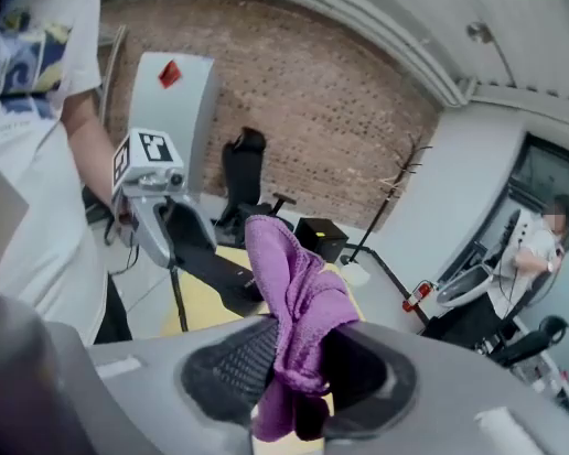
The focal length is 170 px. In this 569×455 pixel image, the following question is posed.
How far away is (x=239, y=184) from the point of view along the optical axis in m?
1.315

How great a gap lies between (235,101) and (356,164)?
152.2 centimetres

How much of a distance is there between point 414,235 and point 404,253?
0.300m

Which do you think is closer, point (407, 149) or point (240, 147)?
point (240, 147)

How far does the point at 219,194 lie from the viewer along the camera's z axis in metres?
1.879

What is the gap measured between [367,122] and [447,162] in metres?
1.171

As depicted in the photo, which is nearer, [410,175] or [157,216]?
[157,216]

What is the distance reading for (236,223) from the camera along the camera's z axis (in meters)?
1.314

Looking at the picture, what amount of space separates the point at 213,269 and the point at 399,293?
248.3cm

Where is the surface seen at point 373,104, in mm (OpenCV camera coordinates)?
(966, -1427, 1487)

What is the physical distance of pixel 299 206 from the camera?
6.885 feet

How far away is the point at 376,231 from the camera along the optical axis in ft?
8.014

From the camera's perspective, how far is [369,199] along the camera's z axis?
2.153 meters

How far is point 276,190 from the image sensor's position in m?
1.949

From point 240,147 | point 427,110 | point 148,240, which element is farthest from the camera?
point 427,110

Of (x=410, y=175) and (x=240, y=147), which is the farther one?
(x=410, y=175)

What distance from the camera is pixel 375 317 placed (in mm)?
1444

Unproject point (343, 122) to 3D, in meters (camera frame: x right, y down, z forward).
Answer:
(0.626, -1.171, 1.601)

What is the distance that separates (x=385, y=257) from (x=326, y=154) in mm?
1759

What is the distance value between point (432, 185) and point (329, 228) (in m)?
1.575

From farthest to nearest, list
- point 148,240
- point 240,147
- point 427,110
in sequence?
1. point 427,110
2. point 240,147
3. point 148,240

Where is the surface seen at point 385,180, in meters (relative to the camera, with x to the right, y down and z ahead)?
(1.233, -0.605, 1.795)

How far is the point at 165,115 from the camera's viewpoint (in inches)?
35.38
